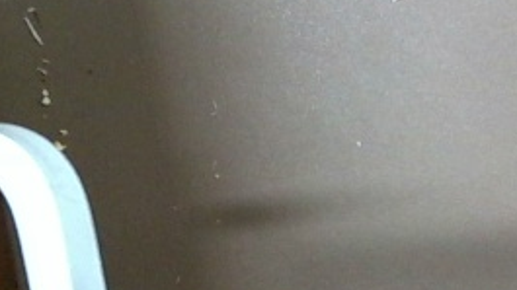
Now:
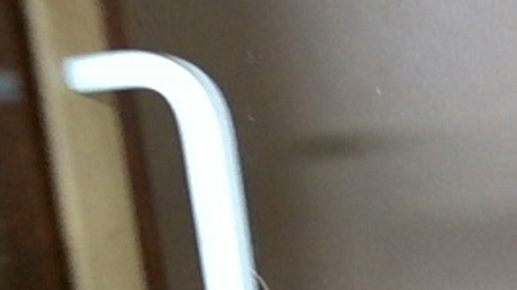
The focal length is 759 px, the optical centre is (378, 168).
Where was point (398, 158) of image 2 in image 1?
[382, 217]
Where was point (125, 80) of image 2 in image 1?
moved
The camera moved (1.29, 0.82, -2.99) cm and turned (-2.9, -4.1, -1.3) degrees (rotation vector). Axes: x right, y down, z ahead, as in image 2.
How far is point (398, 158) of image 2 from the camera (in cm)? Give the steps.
In image 1: (382, 217)
Lens distortion: small
With the camera's turn undone = (382, 217) rotated by (2.9, 4.1, 1.3) degrees = (436, 179)
Shift in x = 436 - 398 = 38 px
Pixels from centre = 436 - 378 = 58 px
Depth = (focal length · move right - pixels from centre · move ahead) / shift = (759 · 1.29 - 58 · (-2.99)) / 38 = (979.11 - (-173.42)) / 38 = 1152.53 / 38 = 30.3 cm
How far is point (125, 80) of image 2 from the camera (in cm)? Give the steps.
In image 1: it moved, so can't triangulate
Depth by eye ≈ 16.3 cm
